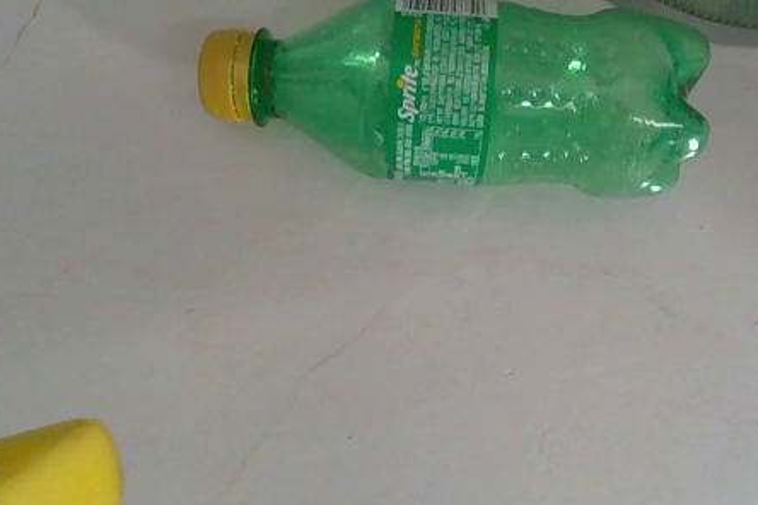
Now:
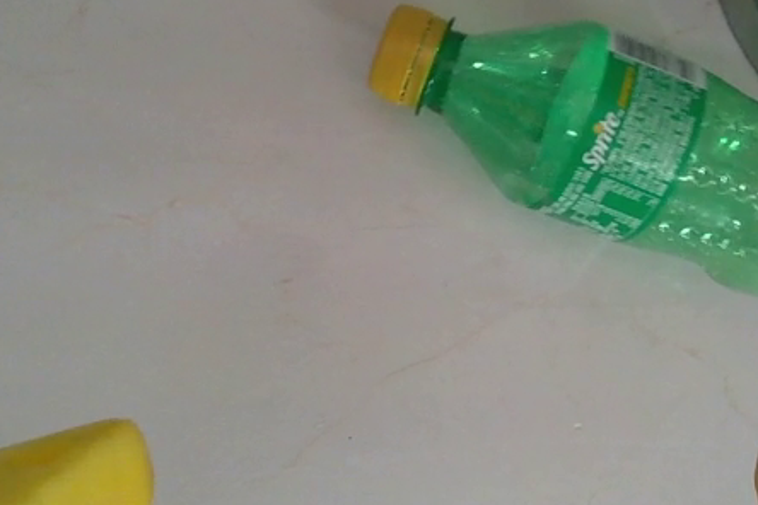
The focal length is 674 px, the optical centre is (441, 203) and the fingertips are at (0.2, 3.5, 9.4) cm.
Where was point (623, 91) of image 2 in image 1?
[415, 42]
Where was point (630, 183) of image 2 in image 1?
[450, 124]
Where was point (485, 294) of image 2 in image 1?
[381, 272]
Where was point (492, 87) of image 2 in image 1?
[307, 78]
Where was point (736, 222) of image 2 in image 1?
[566, 131]
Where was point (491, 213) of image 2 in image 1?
[365, 196]
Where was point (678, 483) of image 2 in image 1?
[630, 400]
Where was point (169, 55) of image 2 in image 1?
[30, 141]
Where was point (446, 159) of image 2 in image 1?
[305, 159]
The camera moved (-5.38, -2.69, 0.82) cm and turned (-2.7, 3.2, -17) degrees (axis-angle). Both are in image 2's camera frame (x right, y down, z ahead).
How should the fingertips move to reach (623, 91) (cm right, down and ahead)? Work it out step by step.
Same point in image 1: (415, 42)
Lens distortion: small
Without the rotation = (415, 42) rotated by (2.7, -3.2, 17) degrees = (431, 2)
Shift in x = 431 - 623 = -192 px
Pixels from centre = 431 - 441 = -10 px
Depth = (focal length × move right - pixels from centre × move ahead) / shift = (674 × (-5.38) - (-10) × 0.82) / (-192) = (-3626.12 - (-8.2)) / (-192) = -3617.92 / (-192) = 18.8 cm
Right of the camera = (x - centre x) × depth / focal length = (623 - 441) × 18.8 / 674 = 5.1 cm
Down from the camera = (y - centre y) × depth / focal length = (91 - 203) × 18.8 / 674 = -3.1 cm
Offset = (right, down, depth) - fingertips = (5.1, -3.1, 18.8) - (0.2, 3.5, 9.4) = (4.9, -6.6, 9.4) cm
Between the fingers? no
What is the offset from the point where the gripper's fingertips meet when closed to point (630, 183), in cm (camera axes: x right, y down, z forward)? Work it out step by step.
Same point in image 1: (450, 124)
Lens distortion: small
Without the rotation = (450, 124) rotated by (2.7, -3.2, 17) degrees = (440, 93)
Shift in x = 440 - 630 = -190 px
Pixels from centre = 440 - 441 = -1 px
Depth = (focal length × move right - pixels from centre × move ahead) / shift = (674 × (-5.38) - (-1) × 0.82) / (-190) = (-3626.12 - (-0.82)) / (-190) = -3625.3 / (-190) = 19.1 cm
Right of the camera = (x - centre x) × depth / focal length = (630 - 441) × 19.1 / 674 = 5.4 cm
Down from the camera = (y - centre y) × depth / focal length = (183 - 203) × 19.1 / 674 = -0.6 cm
Offset = (right, down, depth) - fingertips = (5.4, -0.6, 19.1) - (0.2, 3.5, 9.4) = (5.2, -4.1, 9.7) cm
Between the fingers? no
